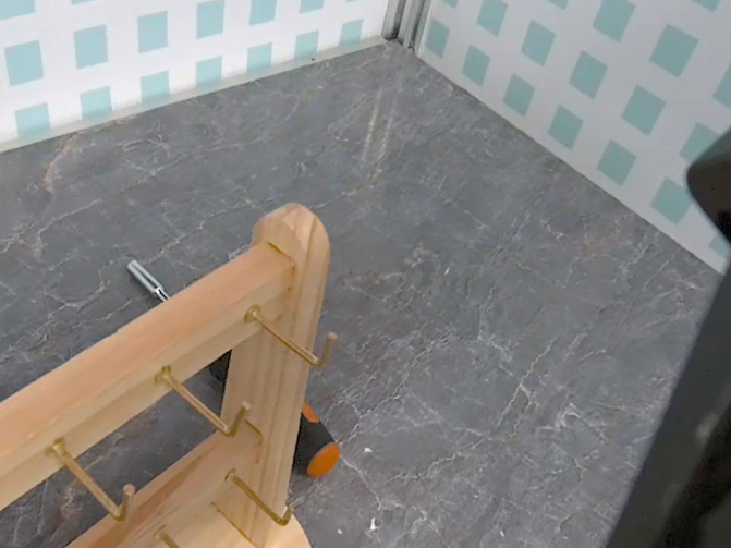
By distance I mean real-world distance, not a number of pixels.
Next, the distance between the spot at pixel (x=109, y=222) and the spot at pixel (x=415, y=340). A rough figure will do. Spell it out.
Twenty-four centimetres
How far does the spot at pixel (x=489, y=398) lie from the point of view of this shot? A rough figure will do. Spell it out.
Forty-eight centimetres
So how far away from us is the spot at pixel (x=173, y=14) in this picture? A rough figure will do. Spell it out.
Sixty-seven centimetres
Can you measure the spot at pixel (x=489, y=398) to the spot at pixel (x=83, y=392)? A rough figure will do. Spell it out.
Thirty-three centimetres
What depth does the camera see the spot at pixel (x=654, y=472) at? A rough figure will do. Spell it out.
Eight centimetres
